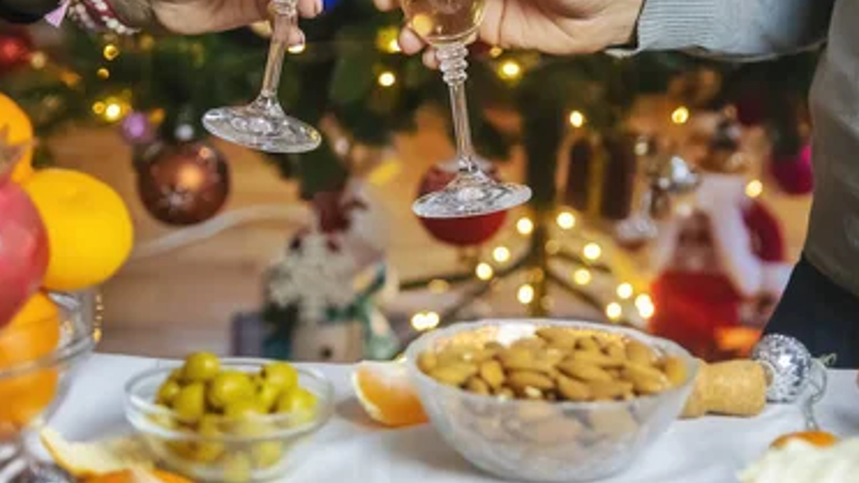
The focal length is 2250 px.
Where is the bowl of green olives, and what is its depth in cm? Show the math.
Pixel: (227, 417)
Edges: (128, 417), (331, 414)
Size in the image = sqrt((331 - 128)**2 + (417 - 414)**2) = 203 px
Real size ~ 9.6 cm
Depth = focal length * real size / size in the image = 2250 * 9.6 / 203 = 106.4 cm
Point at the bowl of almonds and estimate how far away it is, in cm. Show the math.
Pixel: (550, 396)
Edges: (416, 389), (684, 400)
Size in the image = sqrt((684 - 416)**2 + (400 - 389)**2) = 268 px
Real size ~ 12.7 cm
Depth = focal length * real size / size in the image = 2250 * 12.7 / 268 = 106.6 cm
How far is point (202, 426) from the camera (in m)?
1.054
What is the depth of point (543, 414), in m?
1.044
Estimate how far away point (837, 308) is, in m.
1.513
